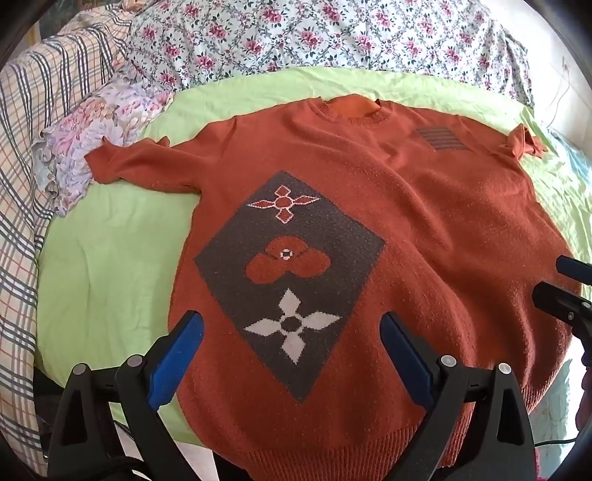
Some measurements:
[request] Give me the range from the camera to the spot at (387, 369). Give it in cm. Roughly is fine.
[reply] 14 cm
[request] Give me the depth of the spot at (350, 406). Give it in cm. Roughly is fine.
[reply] 13 cm
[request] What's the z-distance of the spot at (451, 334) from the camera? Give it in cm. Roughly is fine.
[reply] 14 cm
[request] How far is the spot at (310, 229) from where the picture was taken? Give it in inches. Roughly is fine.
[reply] 9 in
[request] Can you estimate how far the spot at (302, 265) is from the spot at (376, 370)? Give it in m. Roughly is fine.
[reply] 0.11 m
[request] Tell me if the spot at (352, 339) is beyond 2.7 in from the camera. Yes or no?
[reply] Yes
